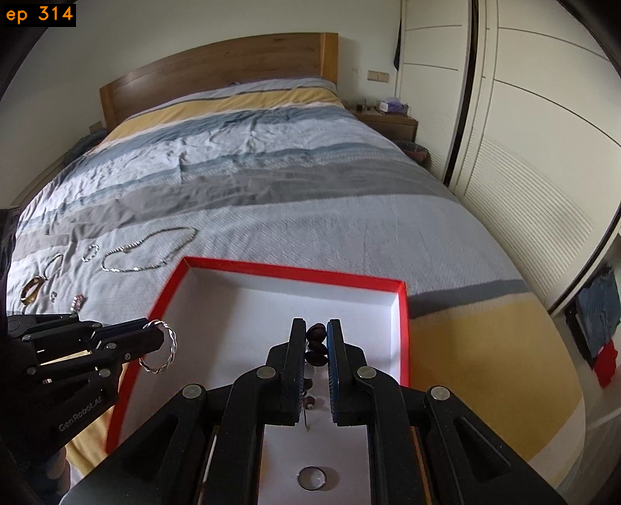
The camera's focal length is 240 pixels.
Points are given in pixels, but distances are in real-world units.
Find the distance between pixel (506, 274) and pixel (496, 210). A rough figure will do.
Pixel (496, 210) lies at a distance from pixel (506, 274) of about 34 in.
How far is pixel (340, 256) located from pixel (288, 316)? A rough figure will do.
The 3D distance between pixel (340, 256) and pixel (288, 316) comes to 3 in.
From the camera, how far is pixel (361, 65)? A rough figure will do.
In this image, the depth of pixel (361, 65) is roughly 51 in.
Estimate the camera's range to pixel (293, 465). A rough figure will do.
In camera coordinates, pixel (293, 465) has a depth of 5 in.
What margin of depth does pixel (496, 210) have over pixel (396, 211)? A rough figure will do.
Behind pixel (396, 211), at a greater camera distance, sits pixel (496, 210), by 20 in.
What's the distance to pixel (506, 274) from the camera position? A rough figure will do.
In camera coordinates, pixel (506, 274) has a depth of 10 in.
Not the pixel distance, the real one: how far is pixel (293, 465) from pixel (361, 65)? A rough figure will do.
A straight line from pixel (293, 465) to pixel (361, 65) would be 80 in long.
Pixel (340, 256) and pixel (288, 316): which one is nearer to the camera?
When pixel (340, 256) and pixel (288, 316) are compared by distance to the camera, the closer is pixel (288, 316).
